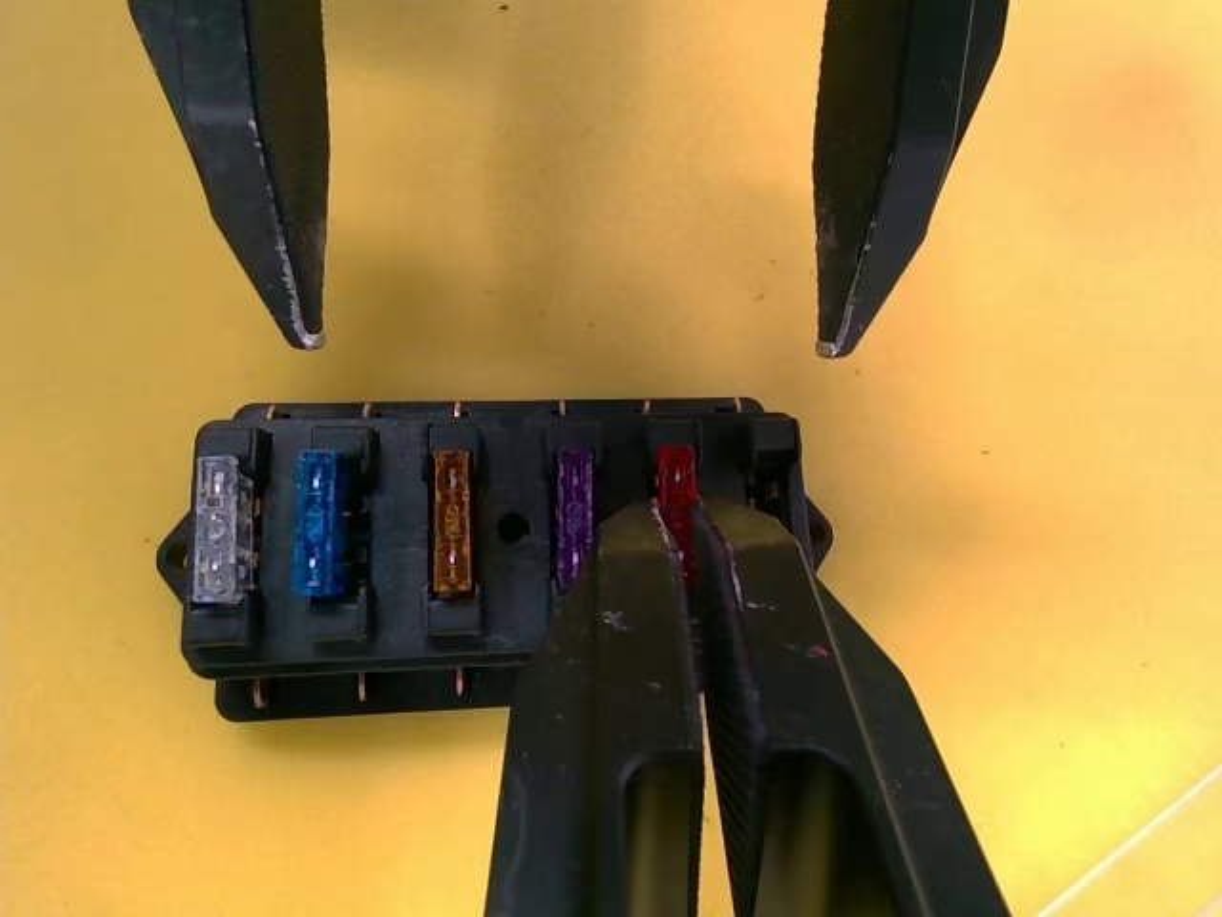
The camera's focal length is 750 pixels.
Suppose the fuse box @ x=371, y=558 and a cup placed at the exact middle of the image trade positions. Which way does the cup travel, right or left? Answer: Left.
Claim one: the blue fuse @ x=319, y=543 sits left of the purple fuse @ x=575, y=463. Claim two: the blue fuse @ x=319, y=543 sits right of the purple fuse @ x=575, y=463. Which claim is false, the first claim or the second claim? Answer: The second claim.
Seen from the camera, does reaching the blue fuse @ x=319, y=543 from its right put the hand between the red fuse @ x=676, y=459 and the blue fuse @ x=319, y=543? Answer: Yes.
